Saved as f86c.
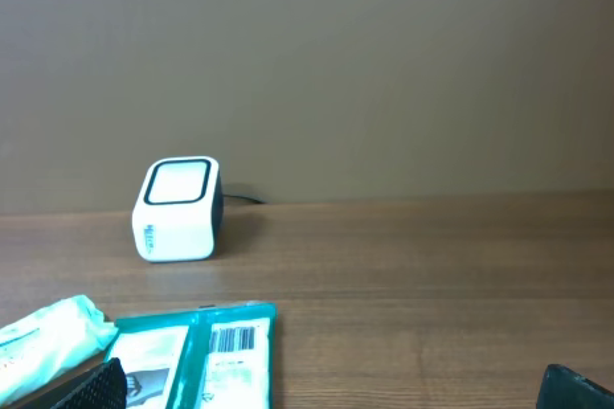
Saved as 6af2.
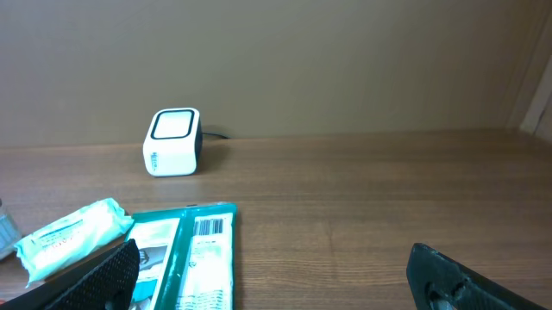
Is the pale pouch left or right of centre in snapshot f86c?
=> Left
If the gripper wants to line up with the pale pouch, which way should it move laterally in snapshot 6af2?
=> Left
